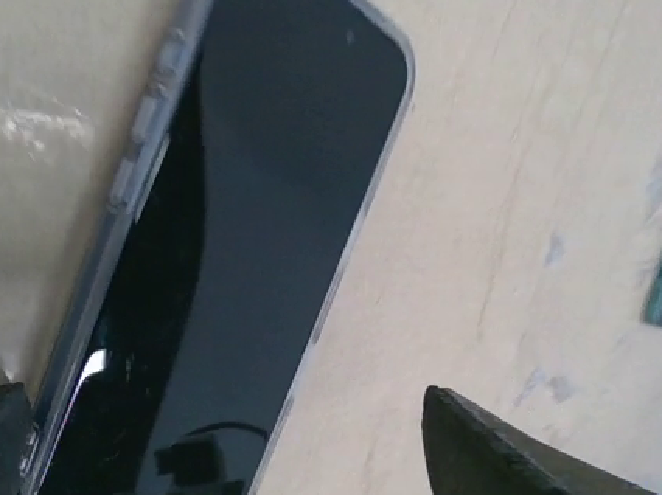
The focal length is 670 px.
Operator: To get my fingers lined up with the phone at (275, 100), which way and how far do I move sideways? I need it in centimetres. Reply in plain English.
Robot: Lining my fingers up with the phone at (275, 100) takes a sideways move of 1.2 centimeters right.
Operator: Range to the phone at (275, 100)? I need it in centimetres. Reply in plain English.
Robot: Measured from the camera, the phone at (275, 100) is 16.0 centimeters away.
